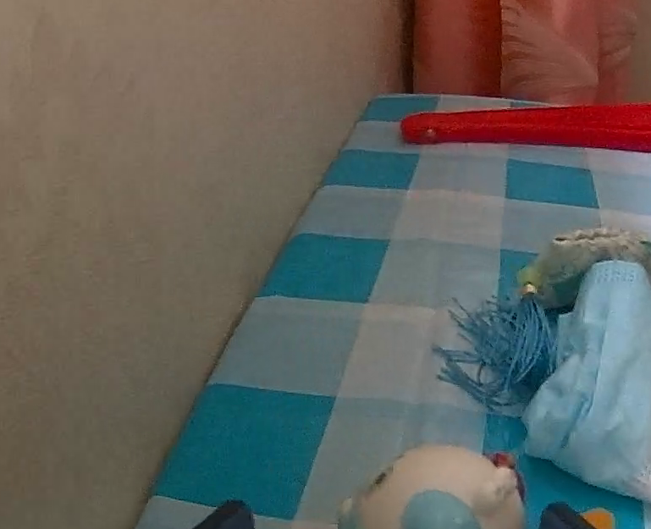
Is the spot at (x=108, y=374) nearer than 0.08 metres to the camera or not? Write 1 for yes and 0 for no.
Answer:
0
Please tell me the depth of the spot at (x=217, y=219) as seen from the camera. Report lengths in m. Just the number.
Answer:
0.248
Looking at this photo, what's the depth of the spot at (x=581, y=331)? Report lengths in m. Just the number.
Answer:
0.201
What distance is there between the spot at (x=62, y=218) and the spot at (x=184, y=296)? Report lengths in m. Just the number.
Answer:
0.078
